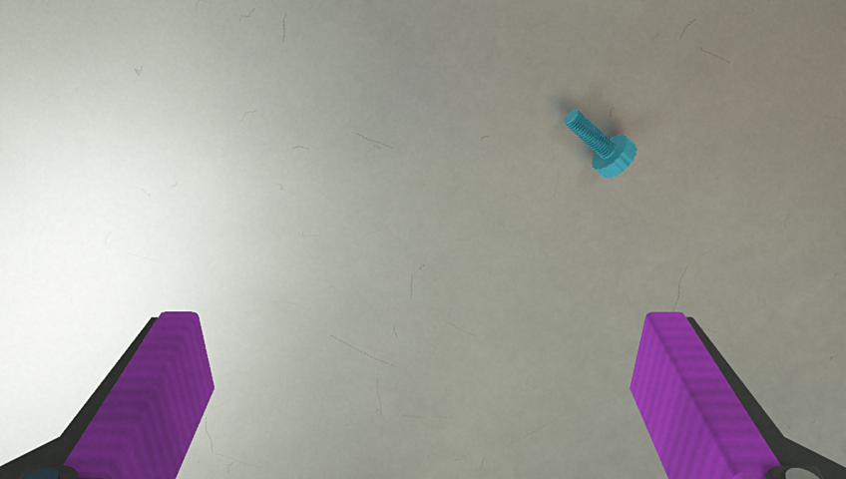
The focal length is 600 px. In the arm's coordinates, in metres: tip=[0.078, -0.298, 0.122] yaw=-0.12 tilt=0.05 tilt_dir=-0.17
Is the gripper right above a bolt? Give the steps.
Bolt: at (607, 149)
Going straight down, the gripper lands at: (408, 165)
Offset right in the image ≈ 0.064 m
Offset up in the image ≈ 0.008 m
Image right, in the arm's axes = (cos(yaw), sin(yaw)) = (cos(-0.12), sin(-0.12)) = (0.993, -0.120)
Image up, in the arm's axes = (-sin(yaw), cos(yaw)) = (0.120, 0.993)
Move = offset right × image right + offset up × image up = 0.064 × (0.993, -0.120) + 0.008 × (0.120, 0.993) = (0.065, 0.000) m
Goal = tip + move = (0.078, -0.298) + (0.065, 0.000) = (0.143, -0.298) m
Distance to move = √(0.065² + 0.000²) = 0.065 m
Lined up (within 0.02 m)? 0.065 ≥ 0.02, so no
